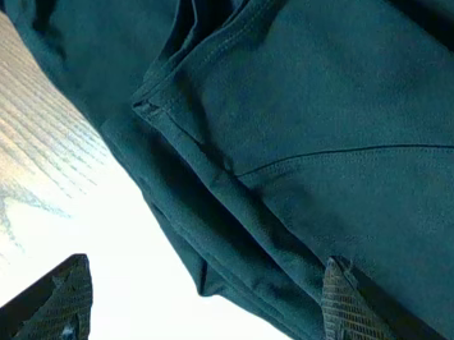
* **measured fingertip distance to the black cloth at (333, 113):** 5.5 inches
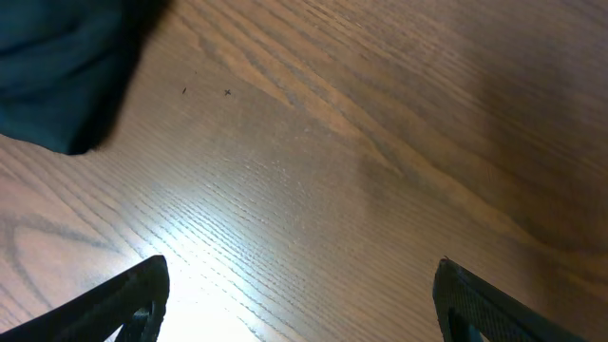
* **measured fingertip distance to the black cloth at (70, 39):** 11.4 inches
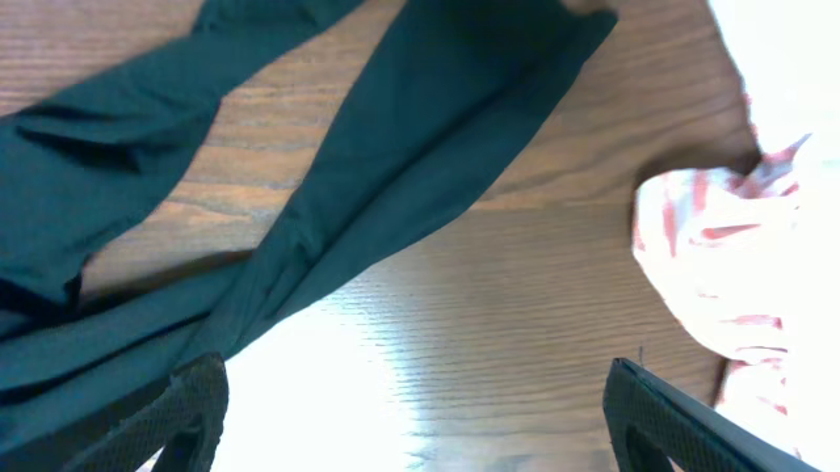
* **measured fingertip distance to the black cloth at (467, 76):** 9.4 inches
